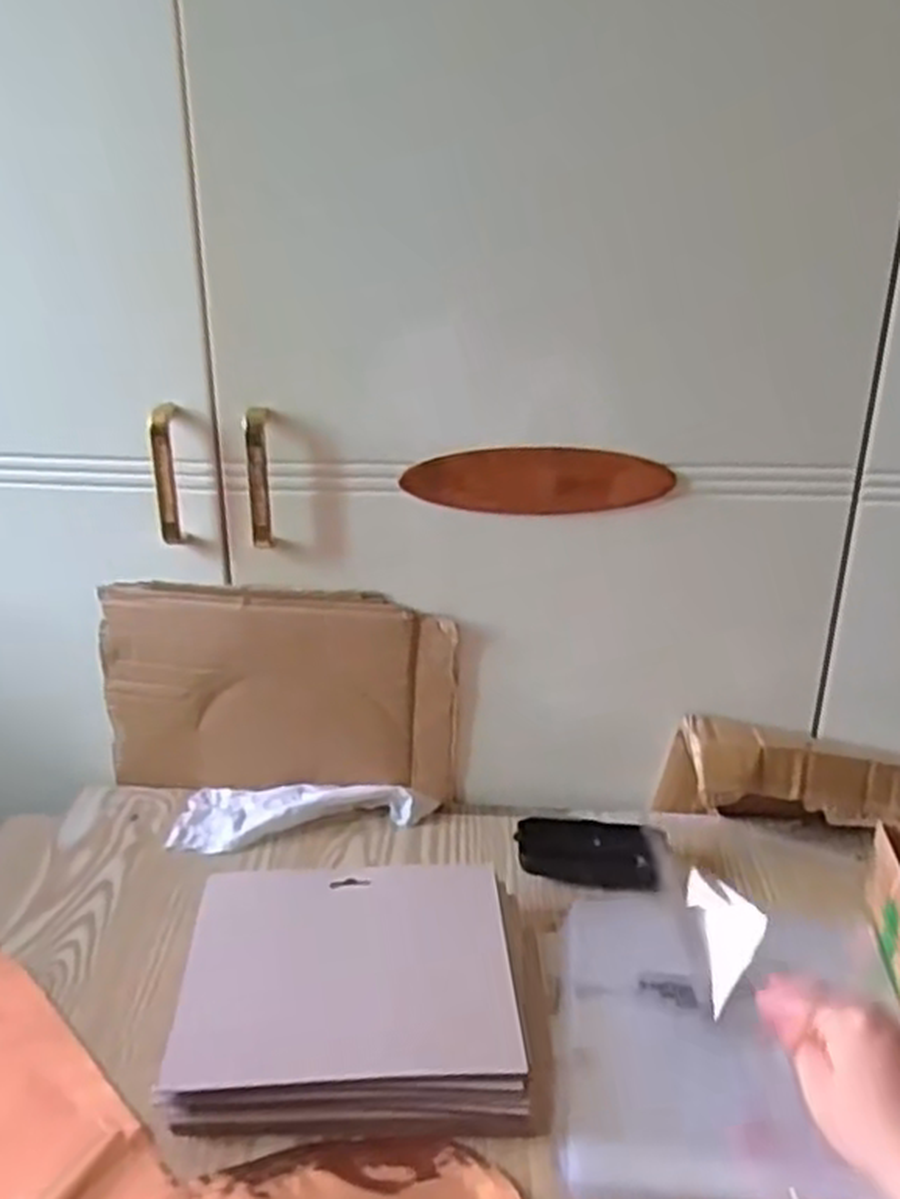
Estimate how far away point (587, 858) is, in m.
0.69
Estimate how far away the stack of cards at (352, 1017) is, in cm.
57.4
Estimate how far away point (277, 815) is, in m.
0.73
